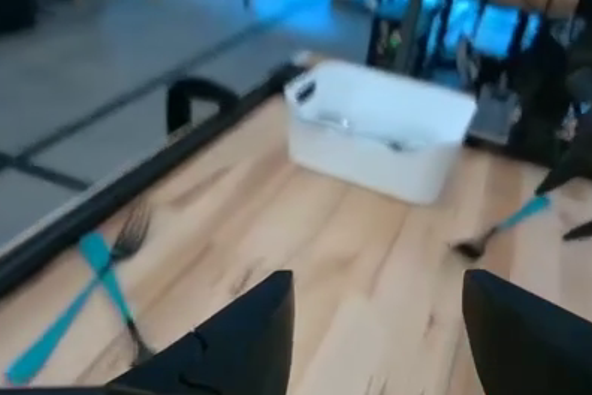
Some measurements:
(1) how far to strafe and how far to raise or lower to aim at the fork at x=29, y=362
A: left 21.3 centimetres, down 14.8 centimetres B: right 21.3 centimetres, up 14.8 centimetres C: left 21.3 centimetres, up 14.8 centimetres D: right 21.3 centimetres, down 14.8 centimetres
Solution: A
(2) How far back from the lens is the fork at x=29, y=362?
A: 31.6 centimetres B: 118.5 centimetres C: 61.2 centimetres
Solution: A
